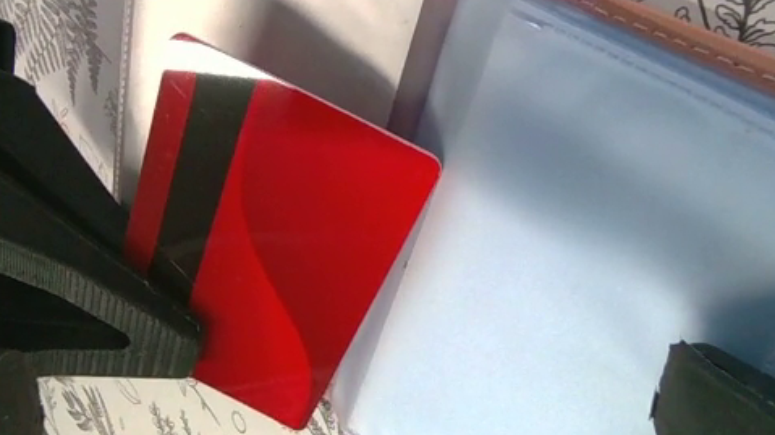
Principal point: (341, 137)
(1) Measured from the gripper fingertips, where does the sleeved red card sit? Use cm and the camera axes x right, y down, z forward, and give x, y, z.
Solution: (-1.3, -2.4, 3.8)
